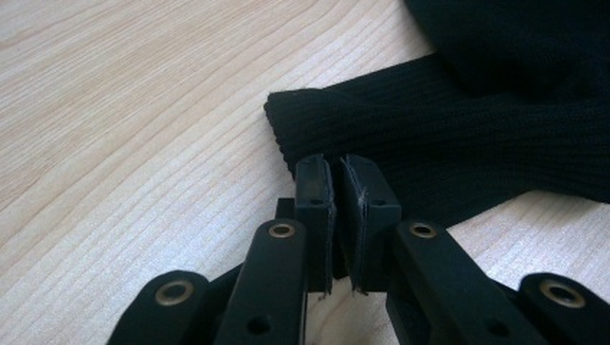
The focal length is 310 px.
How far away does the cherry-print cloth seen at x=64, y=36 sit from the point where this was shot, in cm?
I'd need a view that shows the cherry-print cloth, and this one doesn't.
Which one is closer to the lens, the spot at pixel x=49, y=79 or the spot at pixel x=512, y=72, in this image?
The spot at pixel x=512, y=72, it seems.
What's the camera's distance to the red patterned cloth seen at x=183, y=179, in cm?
I'd need a view that shows the red patterned cloth, and this one doesn't.
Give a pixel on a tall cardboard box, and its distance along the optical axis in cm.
I can't spot any tall cardboard box.
